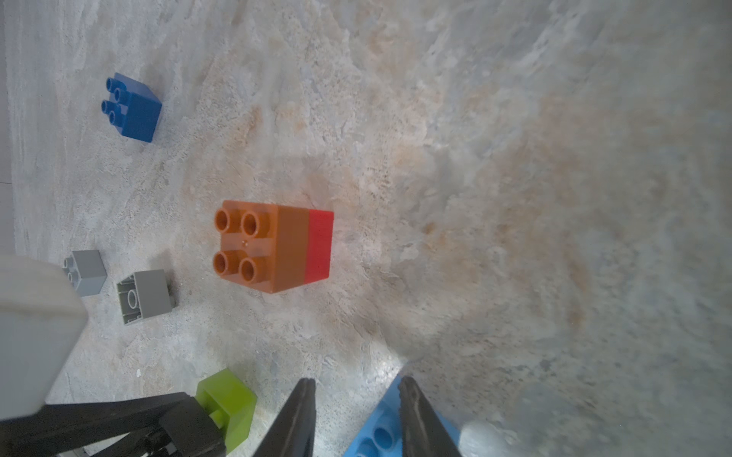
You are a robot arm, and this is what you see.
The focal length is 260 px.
Input: If the photo were flipped upside down, which of the darker blue brick at x=137, y=109 or the red brick at x=319, y=245 would end up nearer the bottom edge?
Output: The darker blue brick.
Input: If the camera fired its flash, would the orange brick at x=258, y=245 catch less of that light than the grey brick at x=89, y=273?
Output: No.
Input: Were the darker blue brick at x=137, y=109 swapped with the orange brick at x=258, y=245, would the darker blue brick at x=137, y=109 move toward the right side of the frame?
Output: Yes.
Input: A shout from the camera bounces off each object. Which of the red brick at x=319, y=245 or the darker blue brick at x=137, y=109 sends its echo back slower?
Output: The darker blue brick.
Input: To push the darker blue brick at x=137, y=109 away from the red brick at x=319, y=245, should I put my hand on the right or left side of the darker blue brick at x=137, y=109, as seen from the camera?
Output: Right.
Input: If this picture were rotated 180 degrees, would the orange brick at x=258, y=245 end up to the right or left of the grey brick at x=89, y=273?
Output: Left.
